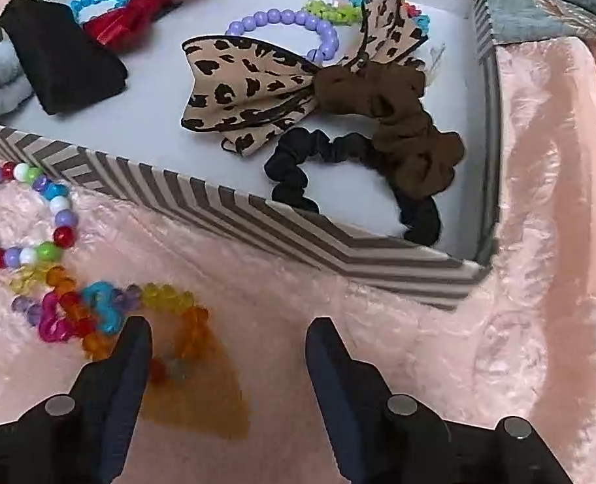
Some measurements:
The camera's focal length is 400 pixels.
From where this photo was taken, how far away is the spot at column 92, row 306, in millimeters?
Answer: 131 mm.
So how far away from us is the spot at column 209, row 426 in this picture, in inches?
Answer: 4.5 in.
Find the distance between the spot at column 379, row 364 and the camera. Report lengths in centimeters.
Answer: 12.9 cm.
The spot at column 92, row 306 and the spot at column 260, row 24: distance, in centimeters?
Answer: 19.5 cm.
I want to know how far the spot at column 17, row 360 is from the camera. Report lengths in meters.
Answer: 0.120 m.
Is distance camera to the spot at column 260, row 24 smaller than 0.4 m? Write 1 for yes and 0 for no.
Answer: 1
